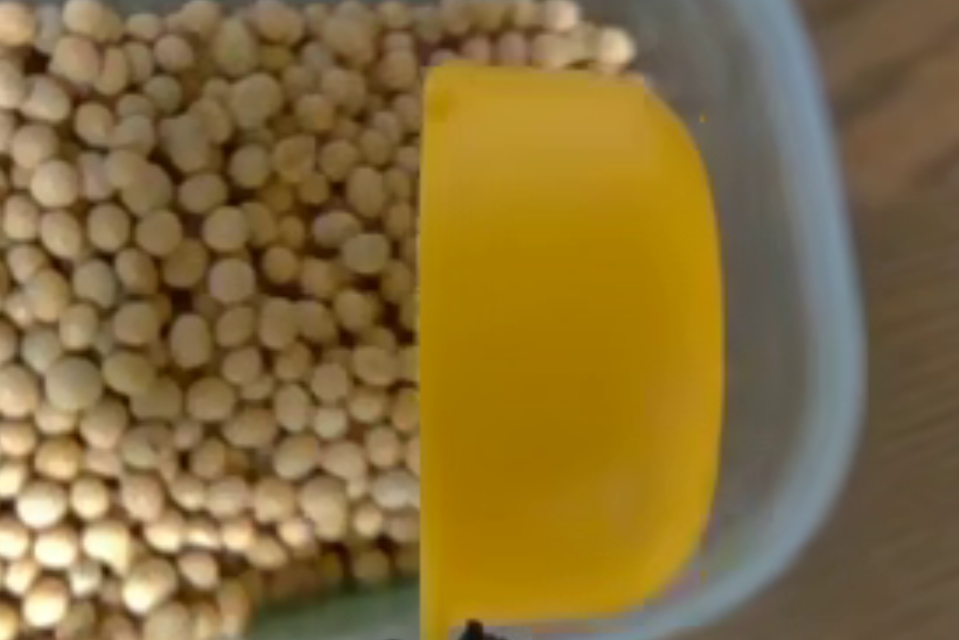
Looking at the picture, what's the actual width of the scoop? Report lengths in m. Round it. 0.03 metres.
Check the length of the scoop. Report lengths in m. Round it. 0.05 metres.
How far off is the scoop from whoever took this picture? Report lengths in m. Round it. 0.10 metres.
